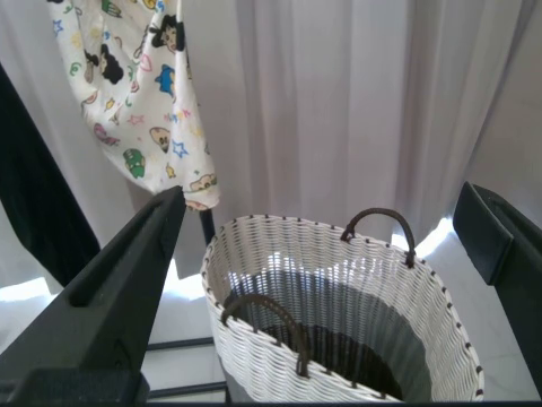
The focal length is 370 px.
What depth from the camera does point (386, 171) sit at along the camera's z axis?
1.27 meters

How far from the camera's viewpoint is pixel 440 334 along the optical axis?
0.54 metres

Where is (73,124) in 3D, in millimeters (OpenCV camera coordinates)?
(-522, -208, 995)

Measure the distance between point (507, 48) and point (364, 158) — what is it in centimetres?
54.9

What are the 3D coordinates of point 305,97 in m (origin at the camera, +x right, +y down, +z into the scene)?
(0.106, -0.323, 1.117)

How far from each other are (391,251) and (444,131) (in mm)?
768

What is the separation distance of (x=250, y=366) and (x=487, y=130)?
44.70 inches

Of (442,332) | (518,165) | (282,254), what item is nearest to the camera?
(442,332)

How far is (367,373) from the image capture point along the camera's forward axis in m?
0.77

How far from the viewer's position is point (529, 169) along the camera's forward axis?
105.2 centimetres

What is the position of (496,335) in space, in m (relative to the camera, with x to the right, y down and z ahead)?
(0.624, 0.365, 0.968)

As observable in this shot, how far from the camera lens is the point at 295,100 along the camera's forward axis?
1.12 m

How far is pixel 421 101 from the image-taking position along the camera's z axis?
1.15 m

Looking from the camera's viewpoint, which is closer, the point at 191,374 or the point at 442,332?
the point at 442,332

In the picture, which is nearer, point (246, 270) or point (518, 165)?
point (246, 270)

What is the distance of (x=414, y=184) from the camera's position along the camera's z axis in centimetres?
133.4

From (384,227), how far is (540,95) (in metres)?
0.66

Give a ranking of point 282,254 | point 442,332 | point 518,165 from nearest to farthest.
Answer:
point 442,332 → point 282,254 → point 518,165

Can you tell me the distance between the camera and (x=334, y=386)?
432 millimetres

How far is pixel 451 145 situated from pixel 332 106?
47.6 centimetres

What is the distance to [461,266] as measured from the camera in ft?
4.02

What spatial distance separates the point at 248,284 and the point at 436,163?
0.88 meters

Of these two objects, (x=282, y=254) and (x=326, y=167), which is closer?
(x=282, y=254)
